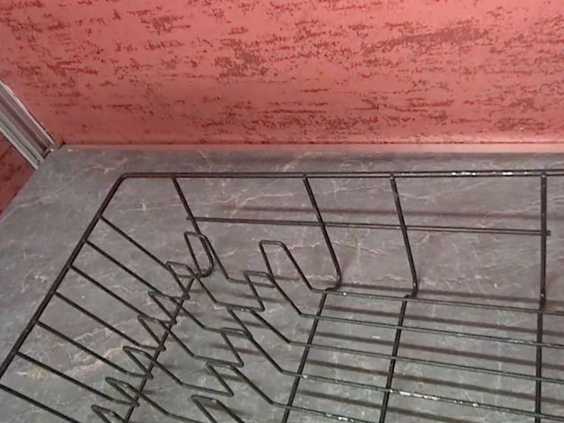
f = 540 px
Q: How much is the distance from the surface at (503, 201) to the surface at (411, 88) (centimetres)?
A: 14.8 centimetres
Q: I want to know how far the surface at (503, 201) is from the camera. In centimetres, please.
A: 50.3 centimetres
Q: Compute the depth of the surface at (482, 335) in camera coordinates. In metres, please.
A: 0.422 metres
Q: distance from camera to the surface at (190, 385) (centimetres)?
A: 49.9 centimetres
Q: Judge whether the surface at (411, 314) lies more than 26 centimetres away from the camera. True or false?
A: true
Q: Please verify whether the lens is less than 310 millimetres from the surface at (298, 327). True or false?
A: false
